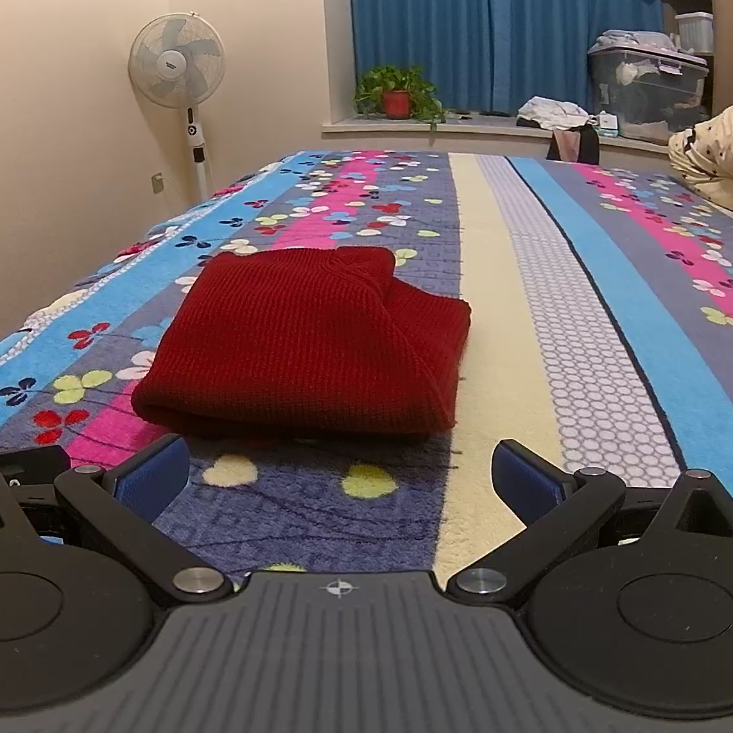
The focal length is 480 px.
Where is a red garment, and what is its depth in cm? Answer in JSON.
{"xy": [282, 340], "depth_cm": 39.2}
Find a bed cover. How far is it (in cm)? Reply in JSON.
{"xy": [642, 337], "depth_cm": 49.9}
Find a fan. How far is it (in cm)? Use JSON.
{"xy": [176, 62], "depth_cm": 171.0}
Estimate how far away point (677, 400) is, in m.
0.390
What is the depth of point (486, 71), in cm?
230.6
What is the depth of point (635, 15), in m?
1.921
